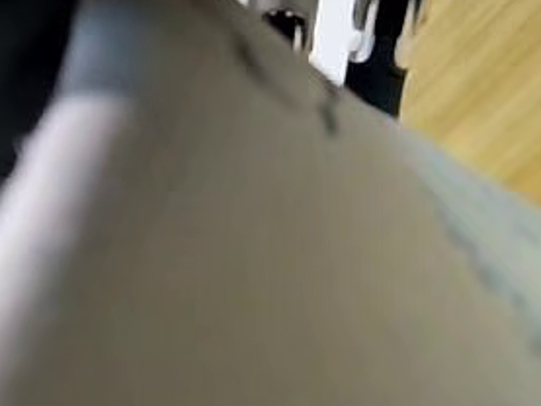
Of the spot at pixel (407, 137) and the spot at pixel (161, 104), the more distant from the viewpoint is the spot at pixel (407, 137).
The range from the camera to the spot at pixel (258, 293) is 6.3 cm.
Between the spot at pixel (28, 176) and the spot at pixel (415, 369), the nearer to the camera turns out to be the spot at pixel (28, 176).
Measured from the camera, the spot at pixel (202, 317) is 5.6 cm away.
